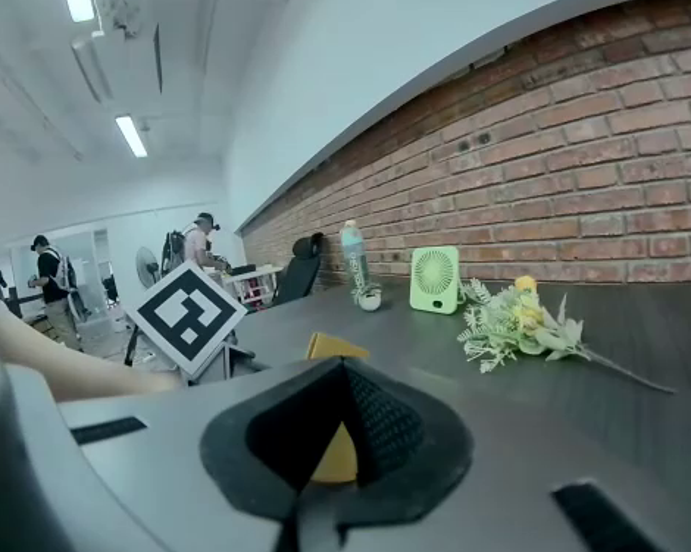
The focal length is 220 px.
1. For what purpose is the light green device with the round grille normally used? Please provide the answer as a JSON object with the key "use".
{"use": "blowing air to cool people"}
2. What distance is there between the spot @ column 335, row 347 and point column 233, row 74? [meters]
around 3.23 m
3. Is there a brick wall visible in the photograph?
Yes, a brick wall is visible behind the table.
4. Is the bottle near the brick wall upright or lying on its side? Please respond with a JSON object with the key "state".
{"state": "upright"}
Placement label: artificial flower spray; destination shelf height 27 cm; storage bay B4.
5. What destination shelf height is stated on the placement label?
27 cm
